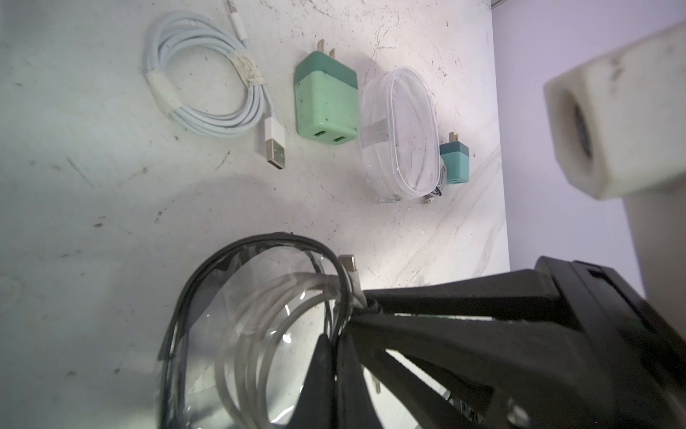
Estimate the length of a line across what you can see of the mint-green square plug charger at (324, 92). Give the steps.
Actual size: about 4.3 cm
Endpoints: (295, 93), (357, 91)
Size in pixels = sqrt((357 - 295)^2 + (93 - 91)^2) = 62 px
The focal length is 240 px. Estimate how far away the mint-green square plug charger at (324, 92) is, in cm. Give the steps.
Distance from the camera = focal length * actual size / size in pixels = 240 * 4.3 / 62 = 16.6 cm
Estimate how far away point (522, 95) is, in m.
0.58
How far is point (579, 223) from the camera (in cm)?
51.1
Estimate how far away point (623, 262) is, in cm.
46.7
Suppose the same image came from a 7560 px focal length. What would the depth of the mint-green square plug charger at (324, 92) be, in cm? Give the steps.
Distance from the camera = focal length * actual size / size in pixels = 7560 * 4.3 / 62 = 524.3 cm
